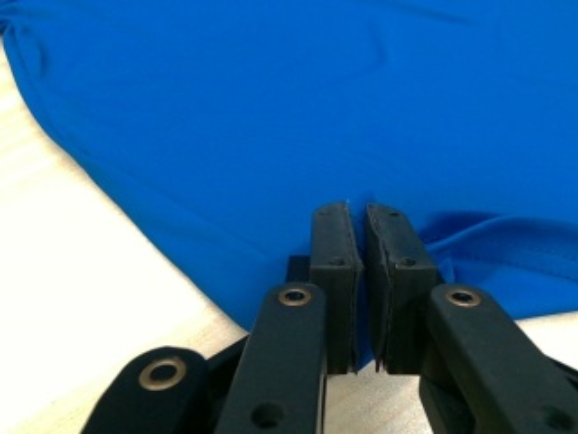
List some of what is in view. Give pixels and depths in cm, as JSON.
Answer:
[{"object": "blue T-shirt", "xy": [391, 109], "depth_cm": 16.7}]

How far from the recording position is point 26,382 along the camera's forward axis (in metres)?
0.118

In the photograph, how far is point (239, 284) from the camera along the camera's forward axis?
0.347 ft

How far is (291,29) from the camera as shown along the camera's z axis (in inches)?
7.70

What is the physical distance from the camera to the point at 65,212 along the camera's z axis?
0.146m

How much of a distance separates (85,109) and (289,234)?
0.363 feet

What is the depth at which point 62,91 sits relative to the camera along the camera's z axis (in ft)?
0.572

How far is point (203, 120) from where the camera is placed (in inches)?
6.45

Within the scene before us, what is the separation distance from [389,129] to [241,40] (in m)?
0.086

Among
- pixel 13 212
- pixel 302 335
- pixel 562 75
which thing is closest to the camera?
pixel 302 335

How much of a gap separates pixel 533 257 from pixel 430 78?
100 mm

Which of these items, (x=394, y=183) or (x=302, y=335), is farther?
(x=394, y=183)

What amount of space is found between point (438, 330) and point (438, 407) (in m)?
0.014

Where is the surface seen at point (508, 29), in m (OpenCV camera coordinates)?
(0.116, -0.099, 0.197)

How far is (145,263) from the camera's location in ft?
0.445

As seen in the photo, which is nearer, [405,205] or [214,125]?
[405,205]

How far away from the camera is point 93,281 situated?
0.133 m

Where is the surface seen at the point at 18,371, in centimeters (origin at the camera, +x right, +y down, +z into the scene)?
(-7.7, 4.5, 11.9)
